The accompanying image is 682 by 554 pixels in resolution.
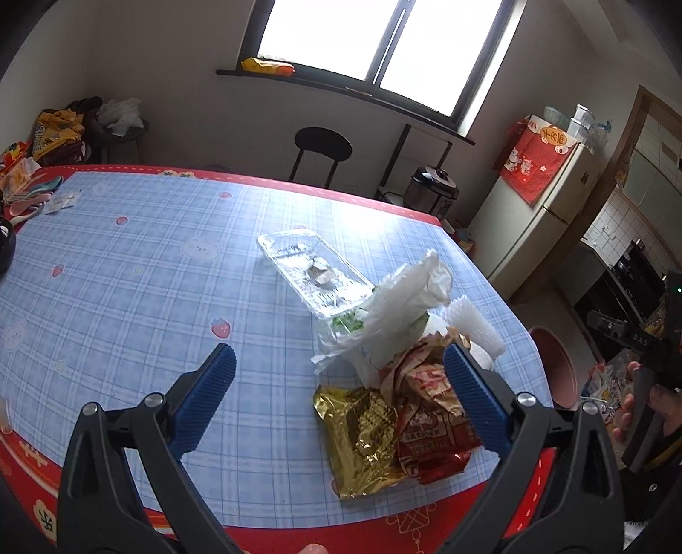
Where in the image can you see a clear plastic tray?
[315, 272]

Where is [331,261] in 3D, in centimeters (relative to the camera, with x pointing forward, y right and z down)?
(43.6, -1.6, -2.0)

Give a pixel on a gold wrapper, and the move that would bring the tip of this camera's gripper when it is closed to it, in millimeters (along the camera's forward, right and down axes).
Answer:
(362,430), offset (110, 23, 131)

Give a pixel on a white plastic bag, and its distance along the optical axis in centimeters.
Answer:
[405, 307], 24.9 centimeters

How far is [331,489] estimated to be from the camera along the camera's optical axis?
200 millimetres

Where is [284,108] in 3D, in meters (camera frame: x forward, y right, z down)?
(1.073, -0.276, -0.799)

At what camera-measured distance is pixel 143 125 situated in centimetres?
75.1

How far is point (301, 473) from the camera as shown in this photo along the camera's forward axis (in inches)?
8.07

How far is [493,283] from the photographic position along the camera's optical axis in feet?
5.327

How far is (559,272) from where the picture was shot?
7.800ft

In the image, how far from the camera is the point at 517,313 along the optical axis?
6.111 ft

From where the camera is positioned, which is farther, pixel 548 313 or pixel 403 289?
pixel 548 313

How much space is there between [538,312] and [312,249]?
256.2 cm

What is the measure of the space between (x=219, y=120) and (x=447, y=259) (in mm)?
1176

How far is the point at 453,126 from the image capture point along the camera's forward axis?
1468 millimetres

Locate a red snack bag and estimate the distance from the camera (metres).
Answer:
[430, 422], 0.189 metres

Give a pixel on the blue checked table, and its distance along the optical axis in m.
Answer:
[128, 272], 0.290 m

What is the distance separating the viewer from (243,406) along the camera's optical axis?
23.8 centimetres

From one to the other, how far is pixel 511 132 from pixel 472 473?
189.6cm

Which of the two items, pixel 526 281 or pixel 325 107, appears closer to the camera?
pixel 325 107

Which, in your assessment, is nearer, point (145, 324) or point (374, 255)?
point (145, 324)

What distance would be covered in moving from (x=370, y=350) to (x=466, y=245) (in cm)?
165.6
